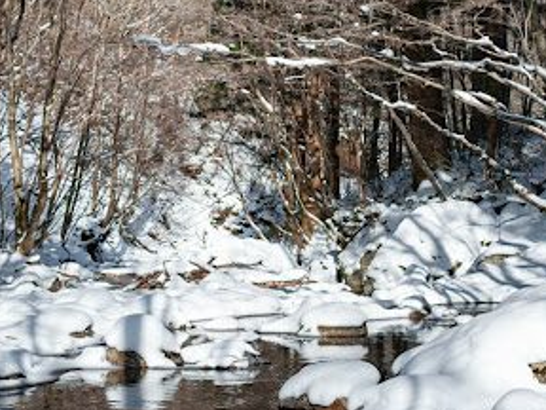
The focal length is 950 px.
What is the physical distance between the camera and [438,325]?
1156 centimetres

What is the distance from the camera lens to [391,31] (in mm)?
13874

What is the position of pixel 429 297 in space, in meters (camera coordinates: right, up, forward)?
(2.14, -1.25, 13.30)

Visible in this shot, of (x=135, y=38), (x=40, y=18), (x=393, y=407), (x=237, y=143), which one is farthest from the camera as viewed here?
(x=237, y=143)

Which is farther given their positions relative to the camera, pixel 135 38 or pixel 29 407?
pixel 135 38

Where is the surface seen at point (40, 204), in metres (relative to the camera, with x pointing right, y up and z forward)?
(-3.79, 0.02, 15.29)

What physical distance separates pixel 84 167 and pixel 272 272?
4.12 metres

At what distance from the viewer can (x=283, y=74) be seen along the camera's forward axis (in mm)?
17253

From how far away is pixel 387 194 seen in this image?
19.6 metres

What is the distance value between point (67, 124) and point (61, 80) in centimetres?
84

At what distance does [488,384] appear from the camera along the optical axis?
6.83 meters

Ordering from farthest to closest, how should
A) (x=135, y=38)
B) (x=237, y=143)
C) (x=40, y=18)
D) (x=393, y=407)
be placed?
(x=237, y=143) > (x=40, y=18) > (x=135, y=38) > (x=393, y=407)

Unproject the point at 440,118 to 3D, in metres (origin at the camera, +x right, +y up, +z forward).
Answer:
(3.36, 1.75, 19.17)

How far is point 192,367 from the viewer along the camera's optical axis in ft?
30.4

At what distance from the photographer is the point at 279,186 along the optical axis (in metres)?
19.4

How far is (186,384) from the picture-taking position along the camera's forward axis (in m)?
8.35

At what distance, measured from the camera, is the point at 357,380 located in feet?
24.2

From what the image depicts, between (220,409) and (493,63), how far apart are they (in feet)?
19.7

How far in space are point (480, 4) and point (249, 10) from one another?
15.2 ft

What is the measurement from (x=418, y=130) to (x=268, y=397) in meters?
9.81

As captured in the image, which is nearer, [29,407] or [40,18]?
[29,407]

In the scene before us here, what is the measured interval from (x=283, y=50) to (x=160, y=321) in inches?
222
